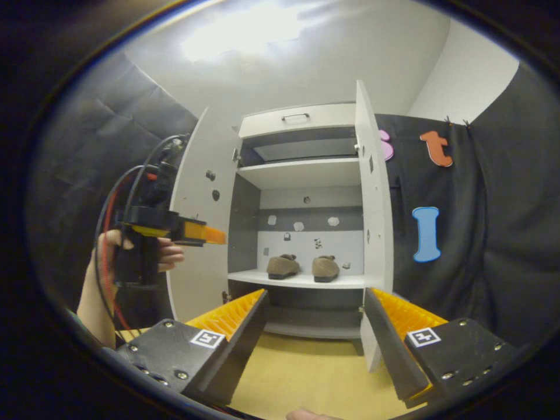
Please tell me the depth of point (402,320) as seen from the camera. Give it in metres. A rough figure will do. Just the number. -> 0.07
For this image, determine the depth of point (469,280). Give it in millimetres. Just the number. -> 522
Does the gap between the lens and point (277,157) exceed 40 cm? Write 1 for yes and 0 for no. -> 1
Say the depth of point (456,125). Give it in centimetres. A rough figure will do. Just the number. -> 69
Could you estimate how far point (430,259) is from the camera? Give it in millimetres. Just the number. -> 655
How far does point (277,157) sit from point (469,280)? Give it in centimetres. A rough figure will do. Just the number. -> 130
